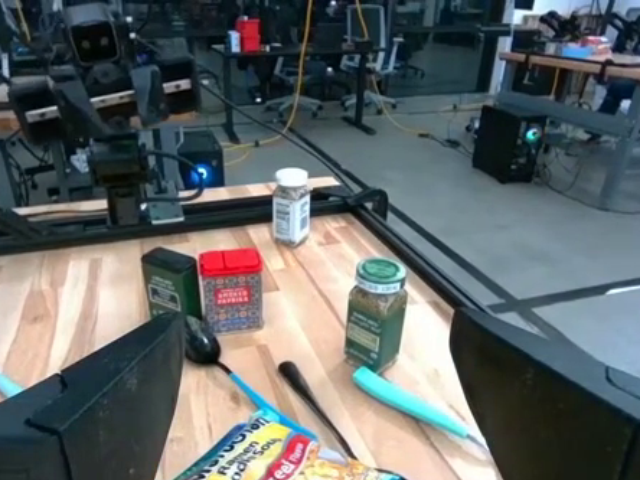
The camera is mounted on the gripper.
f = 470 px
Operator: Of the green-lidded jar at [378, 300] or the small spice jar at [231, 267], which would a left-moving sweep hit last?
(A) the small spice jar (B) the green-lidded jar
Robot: A
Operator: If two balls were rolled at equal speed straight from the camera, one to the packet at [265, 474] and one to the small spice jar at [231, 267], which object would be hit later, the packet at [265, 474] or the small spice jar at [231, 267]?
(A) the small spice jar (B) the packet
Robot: A
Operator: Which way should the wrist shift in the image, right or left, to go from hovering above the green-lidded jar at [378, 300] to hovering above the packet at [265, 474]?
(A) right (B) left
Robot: B
